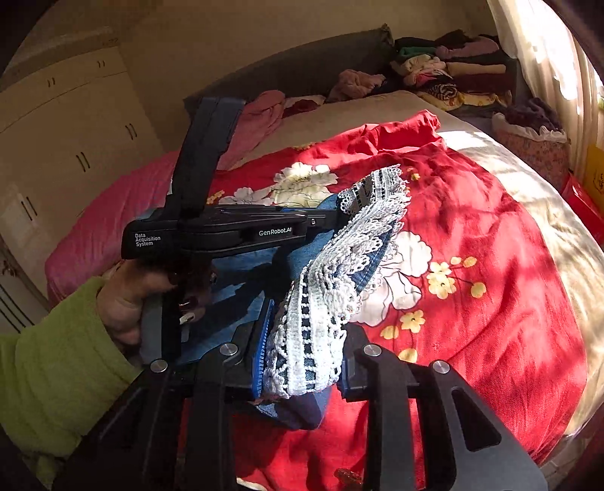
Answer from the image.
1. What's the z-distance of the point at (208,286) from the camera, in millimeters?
about 169 millimeters
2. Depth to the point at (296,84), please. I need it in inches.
about 65.5 inches
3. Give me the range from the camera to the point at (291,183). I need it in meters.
about 0.471 meters
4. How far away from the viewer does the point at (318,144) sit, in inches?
about 20.0 inches
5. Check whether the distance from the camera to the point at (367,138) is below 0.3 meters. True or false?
false
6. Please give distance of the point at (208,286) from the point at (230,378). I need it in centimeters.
about 11.4 centimeters
